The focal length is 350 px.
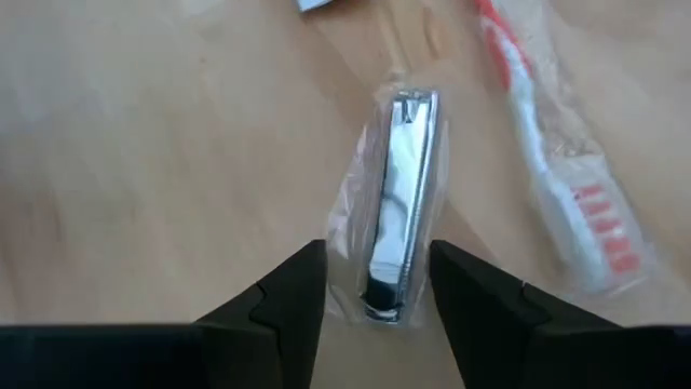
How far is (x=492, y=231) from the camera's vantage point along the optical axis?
0.114 m

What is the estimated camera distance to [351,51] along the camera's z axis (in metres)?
0.143

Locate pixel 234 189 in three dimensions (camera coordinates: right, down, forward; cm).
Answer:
(-3.9, -0.3, 12.1)

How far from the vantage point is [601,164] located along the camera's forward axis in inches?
4.50

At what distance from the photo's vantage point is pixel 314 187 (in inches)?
4.76

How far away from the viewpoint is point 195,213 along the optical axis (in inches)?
4.66

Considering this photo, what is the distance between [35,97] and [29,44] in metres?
0.030

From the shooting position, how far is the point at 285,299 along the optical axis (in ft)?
0.225

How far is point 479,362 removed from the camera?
2.96 inches

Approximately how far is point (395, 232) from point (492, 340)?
4.3 cm

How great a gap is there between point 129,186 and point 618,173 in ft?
0.563

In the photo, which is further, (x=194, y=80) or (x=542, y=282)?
(x=194, y=80)

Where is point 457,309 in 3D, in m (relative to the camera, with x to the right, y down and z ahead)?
(0.027, 0.027, 0.085)

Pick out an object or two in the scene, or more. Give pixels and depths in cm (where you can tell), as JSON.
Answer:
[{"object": "clear wrapper", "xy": [402, 205]}, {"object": "red grip", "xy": [498, 45], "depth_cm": 13.5}]

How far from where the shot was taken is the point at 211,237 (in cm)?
11.5

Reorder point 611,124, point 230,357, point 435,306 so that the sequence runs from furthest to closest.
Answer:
point 611,124, point 435,306, point 230,357

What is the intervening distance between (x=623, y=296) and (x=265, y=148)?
12.6 cm

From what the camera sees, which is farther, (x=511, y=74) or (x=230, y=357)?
(x=511, y=74)
